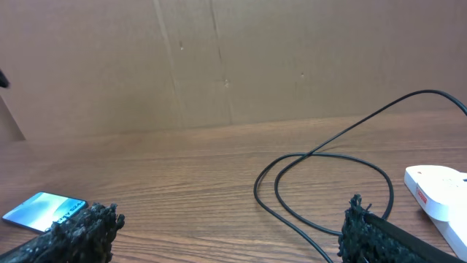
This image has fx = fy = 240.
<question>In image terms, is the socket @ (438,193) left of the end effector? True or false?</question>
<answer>false</answer>
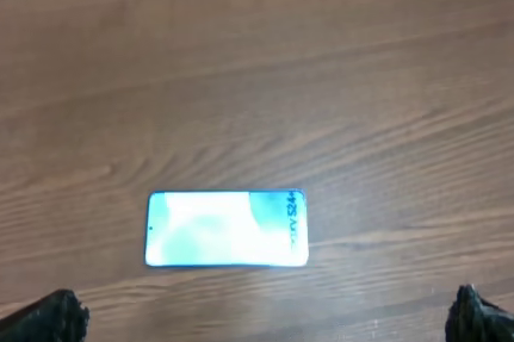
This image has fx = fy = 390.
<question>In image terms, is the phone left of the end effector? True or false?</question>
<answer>true</answer>
